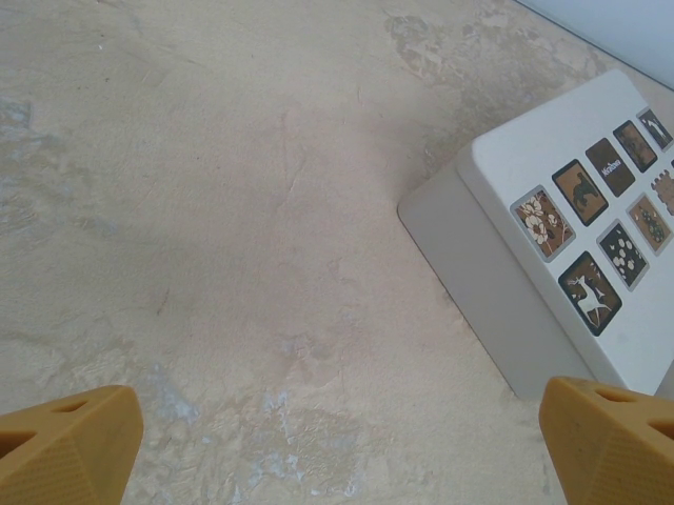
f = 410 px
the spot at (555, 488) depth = 28.2 cm
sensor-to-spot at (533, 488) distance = 27.5 cm
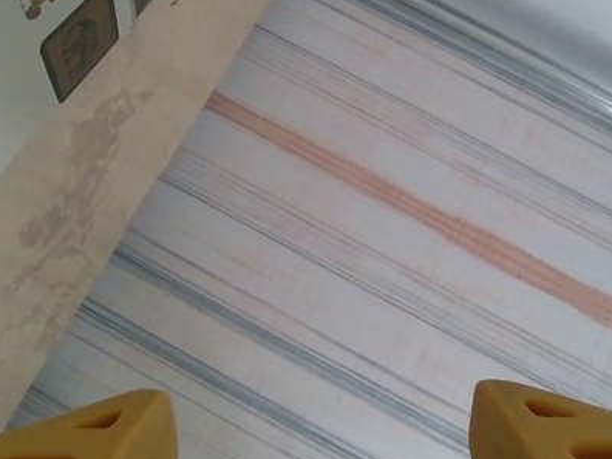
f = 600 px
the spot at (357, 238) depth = 75.6 cm
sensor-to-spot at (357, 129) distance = 77.6 cm
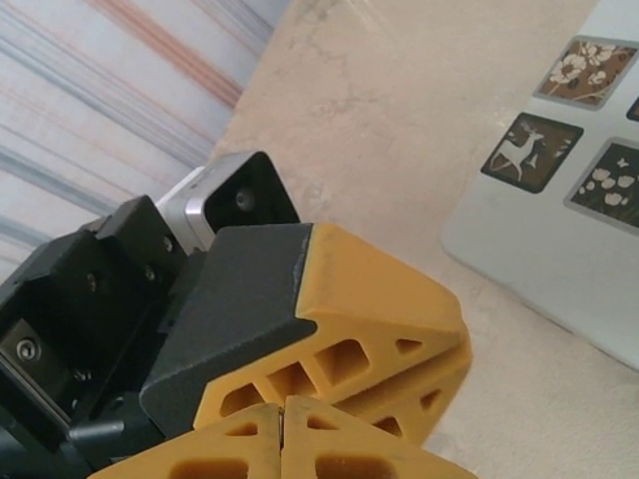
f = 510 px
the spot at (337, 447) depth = 7.4 cm
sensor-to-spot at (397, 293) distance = 11.3 cm
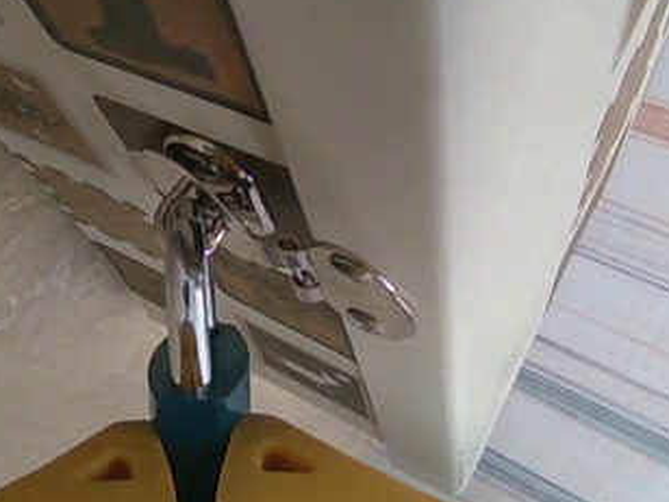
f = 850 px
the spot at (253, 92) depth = 7.2 cm
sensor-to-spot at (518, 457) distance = 69.9 cm
